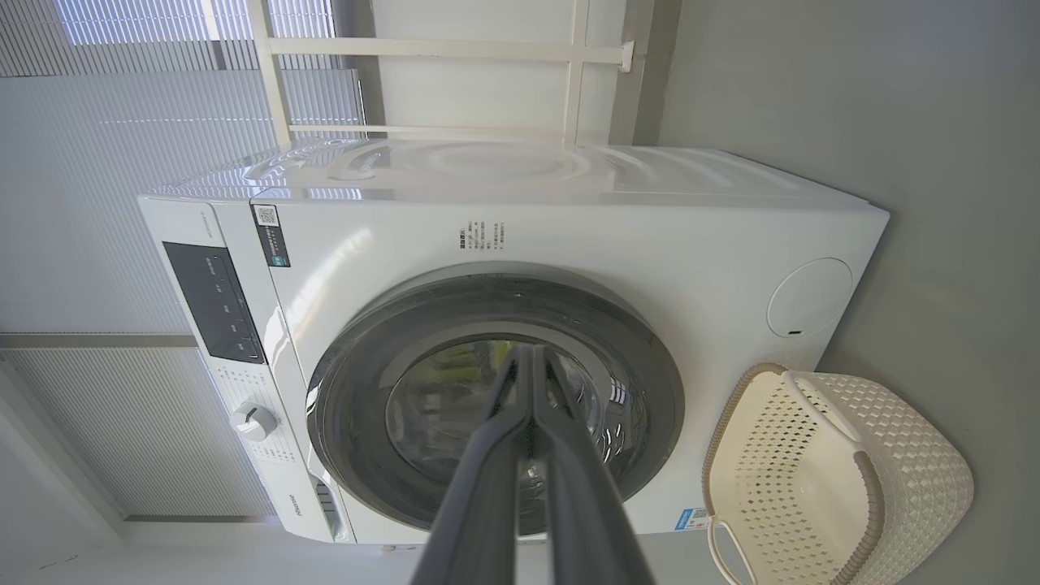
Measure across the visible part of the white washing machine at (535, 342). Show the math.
Actual size ≈ 74.7 cm
Opposite edges: (198, 342), (828, 342)
Size in the image = 828 - 198 = 630 px
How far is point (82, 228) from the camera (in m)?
1.16
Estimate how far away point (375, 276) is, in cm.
41.3
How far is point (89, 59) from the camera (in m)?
0.95
